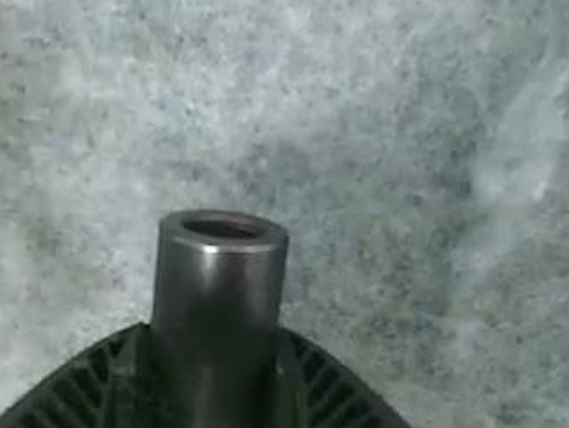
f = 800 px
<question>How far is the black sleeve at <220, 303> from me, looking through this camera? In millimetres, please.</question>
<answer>112</answer>
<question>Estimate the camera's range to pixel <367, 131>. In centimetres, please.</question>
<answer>13.8</answer>
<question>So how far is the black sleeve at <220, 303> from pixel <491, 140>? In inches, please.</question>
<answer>2.2</answer>
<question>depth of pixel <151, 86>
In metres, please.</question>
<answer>0.139</answer>
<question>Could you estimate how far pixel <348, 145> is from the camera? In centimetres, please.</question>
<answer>13.9</answer>
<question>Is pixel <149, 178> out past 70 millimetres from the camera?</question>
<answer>Yes.</answer>
